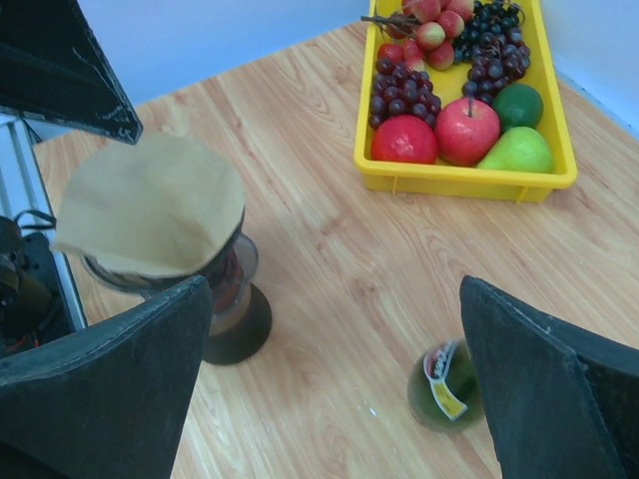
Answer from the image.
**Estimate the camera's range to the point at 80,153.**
It's about 58.4cm away.

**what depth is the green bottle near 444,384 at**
About 29.6cm from the camera.

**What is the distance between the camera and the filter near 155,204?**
The depth is 27.0cm.

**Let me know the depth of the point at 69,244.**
24.1cm.

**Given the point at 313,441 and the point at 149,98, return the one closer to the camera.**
I'd say the point at 313,441.

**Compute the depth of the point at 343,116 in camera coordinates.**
It's about 59.6cm away.

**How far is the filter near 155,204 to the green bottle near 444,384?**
Roughly 22.8cm in a straight line.

